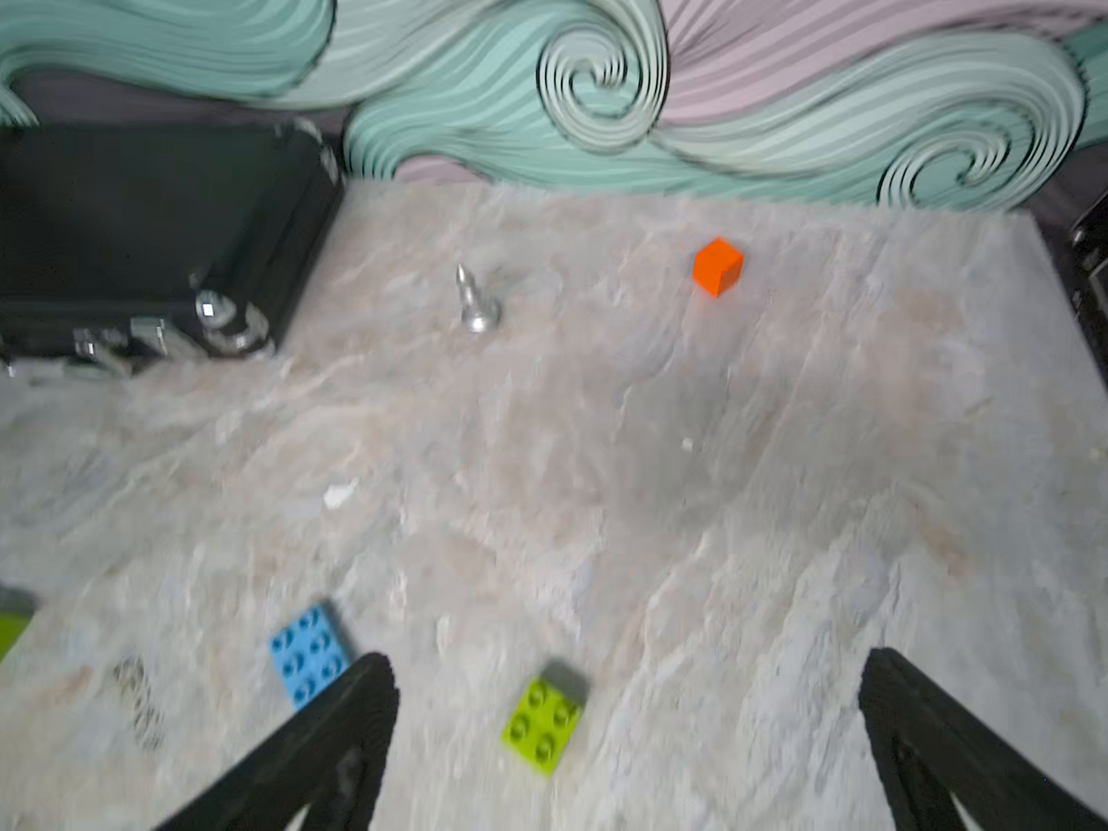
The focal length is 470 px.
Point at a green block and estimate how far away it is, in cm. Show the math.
Pixel: (546, 717)
Edges: (515, 710), (568, 740)
Size in the image = sqrt((568 - 515)^2 + (740 - 710)^2) = 61 px
Real size ≈ 3.2 cm
Depth = focal length * real size / size in the image = 470 * 3.2 / 61 = 24.7 cm
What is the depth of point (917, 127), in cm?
42.2
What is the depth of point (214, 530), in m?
0.321
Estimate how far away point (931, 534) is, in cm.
31.2
